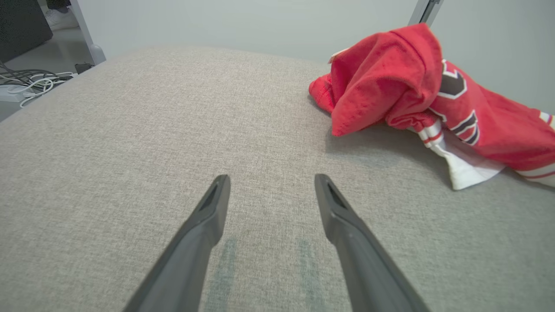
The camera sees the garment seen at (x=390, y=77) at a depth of 14.1 centimetres.
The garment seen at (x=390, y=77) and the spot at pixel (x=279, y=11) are 58.4 centimetres apart.
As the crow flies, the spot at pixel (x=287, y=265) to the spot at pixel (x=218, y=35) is 71.2 centimetres.
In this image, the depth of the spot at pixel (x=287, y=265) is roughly 13.1 centimetres.
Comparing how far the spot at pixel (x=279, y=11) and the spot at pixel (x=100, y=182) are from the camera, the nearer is the spot at pixel (x=100, y=182).
